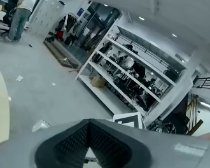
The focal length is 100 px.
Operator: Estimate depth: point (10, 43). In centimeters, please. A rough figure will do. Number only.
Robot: 153
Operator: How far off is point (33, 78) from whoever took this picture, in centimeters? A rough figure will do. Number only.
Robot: 142
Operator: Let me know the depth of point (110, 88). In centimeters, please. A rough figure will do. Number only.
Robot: 286
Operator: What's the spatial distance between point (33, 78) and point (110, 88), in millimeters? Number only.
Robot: 2045
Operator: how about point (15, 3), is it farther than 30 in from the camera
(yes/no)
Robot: Yes.
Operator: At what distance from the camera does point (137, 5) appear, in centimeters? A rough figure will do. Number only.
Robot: 227
